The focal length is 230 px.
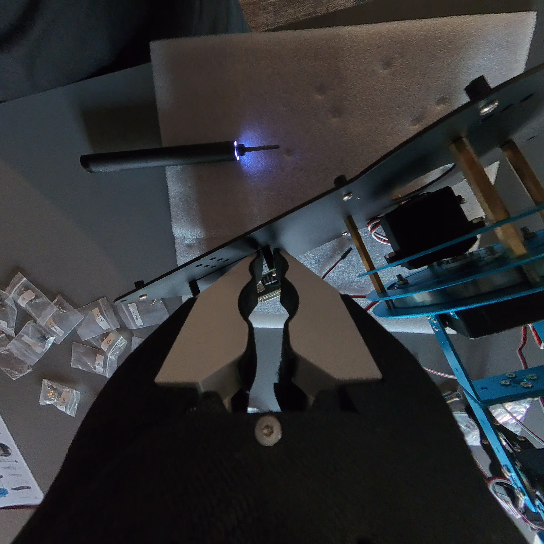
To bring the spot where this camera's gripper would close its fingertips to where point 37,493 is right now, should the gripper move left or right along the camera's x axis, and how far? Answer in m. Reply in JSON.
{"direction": "left", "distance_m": 0.417}

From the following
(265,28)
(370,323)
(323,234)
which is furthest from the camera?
(265,28)

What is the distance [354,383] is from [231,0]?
433 mm

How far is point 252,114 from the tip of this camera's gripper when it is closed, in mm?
146

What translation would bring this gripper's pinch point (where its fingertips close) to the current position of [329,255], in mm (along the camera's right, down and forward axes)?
(62, -4, 89)

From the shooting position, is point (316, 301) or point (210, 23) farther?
point (210, 23)

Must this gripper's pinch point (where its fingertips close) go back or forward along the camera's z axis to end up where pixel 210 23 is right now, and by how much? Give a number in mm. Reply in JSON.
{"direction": "forward", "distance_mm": 91}

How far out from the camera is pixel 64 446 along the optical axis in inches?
14.44

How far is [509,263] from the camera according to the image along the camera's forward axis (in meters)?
0.09

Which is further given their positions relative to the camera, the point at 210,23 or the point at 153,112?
the point at 210,23

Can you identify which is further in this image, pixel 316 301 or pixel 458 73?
pixel 458 73

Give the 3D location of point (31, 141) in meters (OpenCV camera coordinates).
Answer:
(-0.250, -0.136, 0.237)

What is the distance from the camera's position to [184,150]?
0.21 meters

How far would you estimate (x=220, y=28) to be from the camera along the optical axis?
0.26 m

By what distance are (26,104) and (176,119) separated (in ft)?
0.51

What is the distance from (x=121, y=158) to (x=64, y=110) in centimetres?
8.1

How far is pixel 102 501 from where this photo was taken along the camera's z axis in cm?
4.1

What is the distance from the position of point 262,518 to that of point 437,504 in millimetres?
31

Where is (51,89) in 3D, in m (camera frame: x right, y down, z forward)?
(-0.214, -0.177, 0.221)

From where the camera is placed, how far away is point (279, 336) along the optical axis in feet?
0.91

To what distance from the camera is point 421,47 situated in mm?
187

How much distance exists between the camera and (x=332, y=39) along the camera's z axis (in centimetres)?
19.0

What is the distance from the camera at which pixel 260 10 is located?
1.00 m

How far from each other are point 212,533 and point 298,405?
0.965 feet

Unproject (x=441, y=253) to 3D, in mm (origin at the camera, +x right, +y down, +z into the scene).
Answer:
(100, -11, 135)

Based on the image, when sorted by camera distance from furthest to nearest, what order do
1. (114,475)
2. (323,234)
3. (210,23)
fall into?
(210,23) > (323,234) > (114,475)

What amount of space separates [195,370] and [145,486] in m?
0.03
